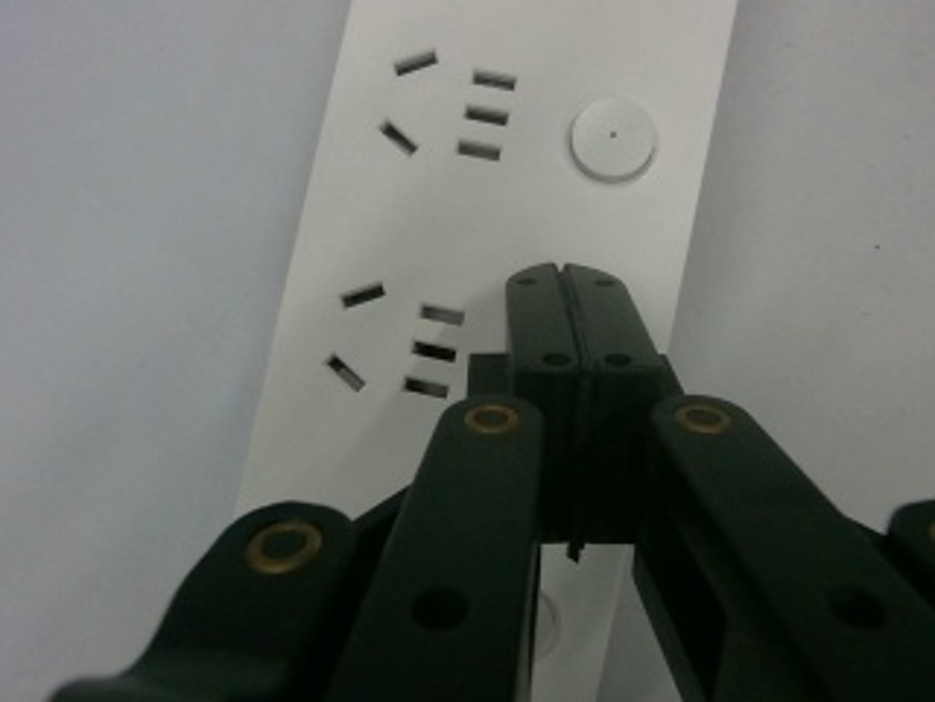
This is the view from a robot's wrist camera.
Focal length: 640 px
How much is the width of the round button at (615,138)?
0.015 m
